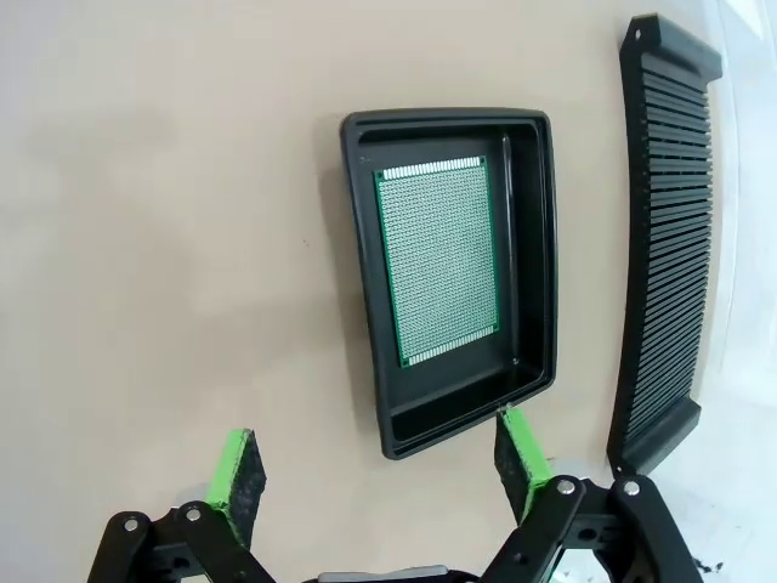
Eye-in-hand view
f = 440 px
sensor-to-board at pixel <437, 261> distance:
25.4 cm
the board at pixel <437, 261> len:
11.4 cm
